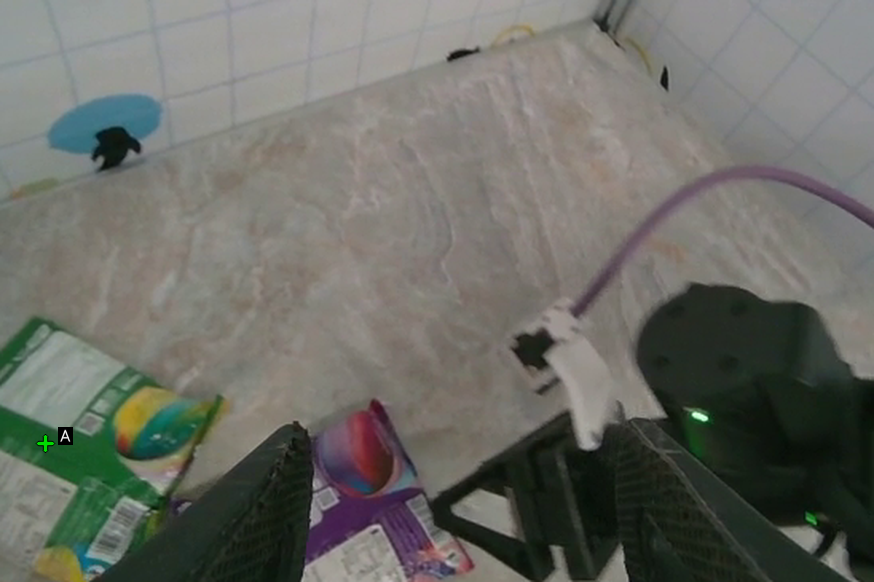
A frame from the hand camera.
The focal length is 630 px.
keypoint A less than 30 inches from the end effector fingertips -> yes
